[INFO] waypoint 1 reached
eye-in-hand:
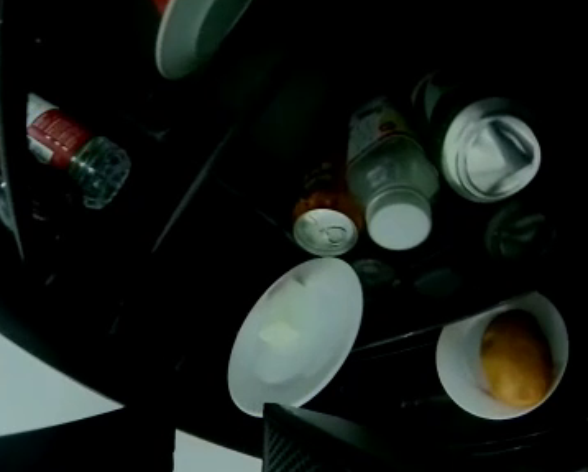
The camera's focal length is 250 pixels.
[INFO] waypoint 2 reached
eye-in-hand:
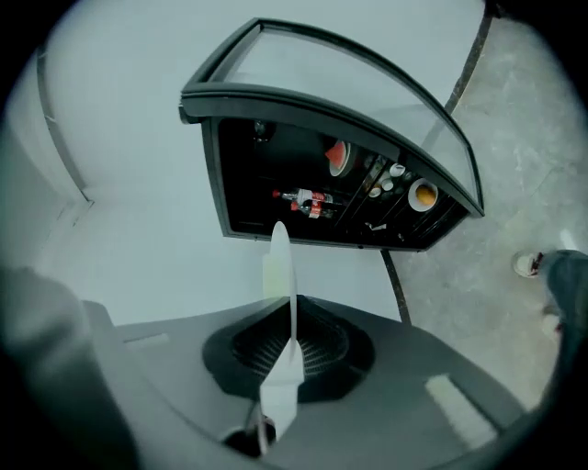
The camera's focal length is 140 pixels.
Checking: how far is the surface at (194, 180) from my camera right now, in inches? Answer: 26.1 inches.
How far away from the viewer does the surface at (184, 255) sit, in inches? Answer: 23.4 inches.
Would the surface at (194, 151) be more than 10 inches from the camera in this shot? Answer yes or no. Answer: Yes.
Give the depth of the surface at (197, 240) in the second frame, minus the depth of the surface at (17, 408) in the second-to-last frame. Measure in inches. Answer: 19.2 inches.
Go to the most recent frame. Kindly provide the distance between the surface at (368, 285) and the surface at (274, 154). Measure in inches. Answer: 33.3 inches.
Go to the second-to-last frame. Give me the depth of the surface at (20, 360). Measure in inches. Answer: 8.5 inches.
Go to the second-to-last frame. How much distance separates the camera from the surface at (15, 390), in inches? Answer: 7.3 inches.
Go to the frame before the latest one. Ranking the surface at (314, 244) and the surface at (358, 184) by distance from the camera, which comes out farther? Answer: The surface at (314, 244).
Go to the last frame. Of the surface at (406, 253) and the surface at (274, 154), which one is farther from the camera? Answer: The surface at (406, 253).
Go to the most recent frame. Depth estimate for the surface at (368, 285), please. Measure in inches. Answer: 28.8 inches.
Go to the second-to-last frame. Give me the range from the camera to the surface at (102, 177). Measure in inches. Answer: 6.8 inches.
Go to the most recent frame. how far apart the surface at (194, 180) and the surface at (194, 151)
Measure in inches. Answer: 7.1 inches.
